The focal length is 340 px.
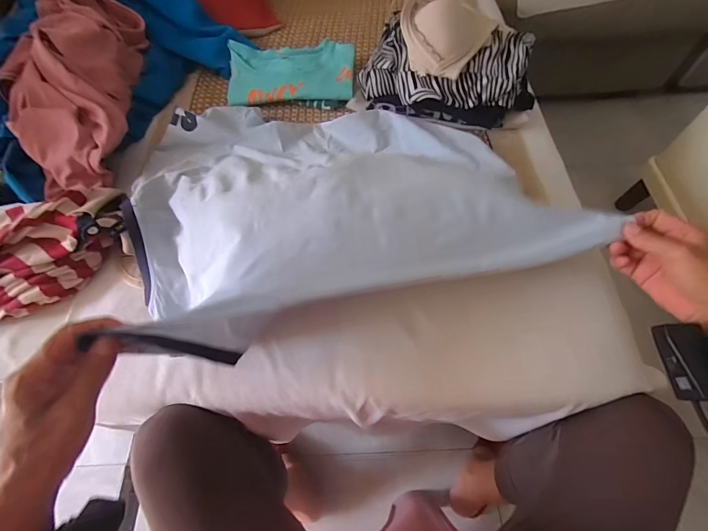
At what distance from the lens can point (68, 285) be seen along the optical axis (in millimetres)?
455

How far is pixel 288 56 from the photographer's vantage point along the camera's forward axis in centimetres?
64.6

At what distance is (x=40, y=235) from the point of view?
444mm

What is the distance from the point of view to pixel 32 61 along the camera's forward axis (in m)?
0.532

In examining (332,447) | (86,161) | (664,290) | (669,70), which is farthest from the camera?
(669,70)

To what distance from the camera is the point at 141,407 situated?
422 millimetres

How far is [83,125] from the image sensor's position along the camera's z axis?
0.521 meters

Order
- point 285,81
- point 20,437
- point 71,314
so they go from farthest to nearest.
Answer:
point 285,81 → point 71,314 → point 20,437

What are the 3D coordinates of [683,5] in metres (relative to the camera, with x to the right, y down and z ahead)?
(0.963, -0.760, 1.000)

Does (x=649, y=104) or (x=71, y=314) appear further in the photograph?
(x=649, y=104)

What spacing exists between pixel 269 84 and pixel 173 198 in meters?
0.296

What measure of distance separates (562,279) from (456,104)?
0.321 m

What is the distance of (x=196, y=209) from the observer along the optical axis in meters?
0.424

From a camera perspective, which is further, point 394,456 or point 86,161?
point 394,456

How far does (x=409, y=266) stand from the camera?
376mm

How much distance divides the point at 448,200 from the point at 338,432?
0.593 meters

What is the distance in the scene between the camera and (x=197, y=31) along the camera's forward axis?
0.682m

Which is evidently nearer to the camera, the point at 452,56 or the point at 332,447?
the point at 452,56

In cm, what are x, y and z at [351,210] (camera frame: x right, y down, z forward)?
(-0.3, -6.1, 38.2)

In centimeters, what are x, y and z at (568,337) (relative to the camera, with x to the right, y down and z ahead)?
(25.5, 8.6, 40.6)

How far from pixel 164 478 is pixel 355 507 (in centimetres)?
45.9

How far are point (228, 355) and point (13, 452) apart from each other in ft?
0.479

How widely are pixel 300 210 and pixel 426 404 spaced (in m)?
0.282
